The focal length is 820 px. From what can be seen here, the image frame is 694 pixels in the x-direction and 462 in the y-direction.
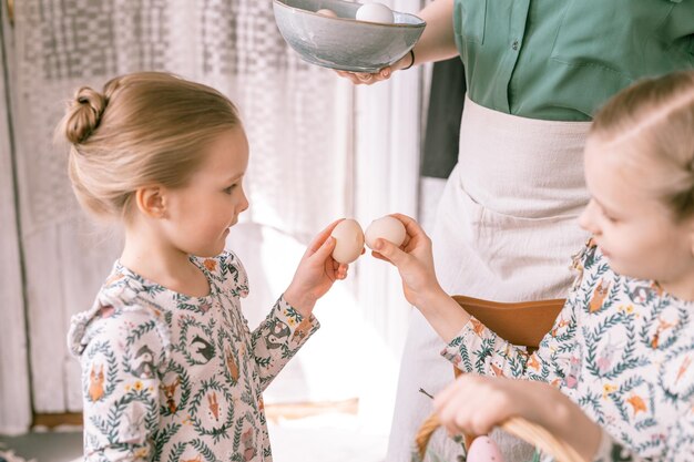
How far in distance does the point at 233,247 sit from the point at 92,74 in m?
0.65

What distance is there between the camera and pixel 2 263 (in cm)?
236

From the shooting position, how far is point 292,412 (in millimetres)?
2695

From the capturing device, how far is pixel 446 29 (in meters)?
1.64

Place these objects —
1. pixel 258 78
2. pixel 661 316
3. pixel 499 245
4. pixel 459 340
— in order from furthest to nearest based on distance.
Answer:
1. pixel 258 78
2. pixel 499 245
3. pixel 459 340
4. pixel 661 316

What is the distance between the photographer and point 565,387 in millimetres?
1183

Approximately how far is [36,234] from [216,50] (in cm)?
76

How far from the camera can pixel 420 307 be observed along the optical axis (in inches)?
52.4

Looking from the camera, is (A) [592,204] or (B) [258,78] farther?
(B) [258,78]

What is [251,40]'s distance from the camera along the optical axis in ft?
7.64

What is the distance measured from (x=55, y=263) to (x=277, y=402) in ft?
2.76

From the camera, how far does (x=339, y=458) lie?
8.08 ft

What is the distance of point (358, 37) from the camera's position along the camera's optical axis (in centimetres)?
130

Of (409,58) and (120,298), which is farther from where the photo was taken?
(409,58)

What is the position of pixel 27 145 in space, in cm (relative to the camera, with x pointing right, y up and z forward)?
(-92, 25, 235)

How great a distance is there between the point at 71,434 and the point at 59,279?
0.48 m

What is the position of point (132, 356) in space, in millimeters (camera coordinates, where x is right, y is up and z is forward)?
(-273, -160, 1040)

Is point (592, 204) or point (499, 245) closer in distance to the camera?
point (592, 204)

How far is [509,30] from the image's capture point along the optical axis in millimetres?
1444

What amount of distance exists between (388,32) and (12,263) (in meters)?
1.54

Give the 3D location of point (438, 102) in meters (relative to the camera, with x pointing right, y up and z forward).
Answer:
(0.25, 0.36, 2.26)

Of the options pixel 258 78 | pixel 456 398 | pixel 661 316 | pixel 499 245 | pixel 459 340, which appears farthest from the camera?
pixel 258 78

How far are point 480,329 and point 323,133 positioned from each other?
4.21 feet
